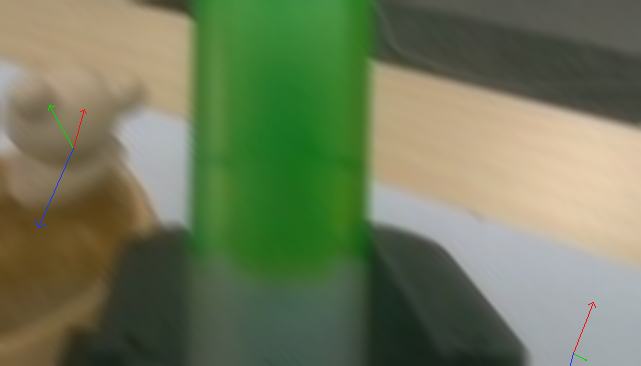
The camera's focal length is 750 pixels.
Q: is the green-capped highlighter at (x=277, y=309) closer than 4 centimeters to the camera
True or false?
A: False
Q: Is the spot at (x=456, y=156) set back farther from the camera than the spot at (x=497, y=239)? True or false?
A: True
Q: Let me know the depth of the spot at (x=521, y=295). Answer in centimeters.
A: Somewhere near 25.9 centimeters.
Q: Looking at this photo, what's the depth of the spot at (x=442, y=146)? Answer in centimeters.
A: 33.8 centimeters from the camera.
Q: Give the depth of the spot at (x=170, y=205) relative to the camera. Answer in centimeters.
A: Close to 29.6 centimeters.
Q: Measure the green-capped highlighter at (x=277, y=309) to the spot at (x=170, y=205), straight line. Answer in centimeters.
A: Around 21.3 centimeters.
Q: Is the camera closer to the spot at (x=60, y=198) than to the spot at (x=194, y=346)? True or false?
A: False
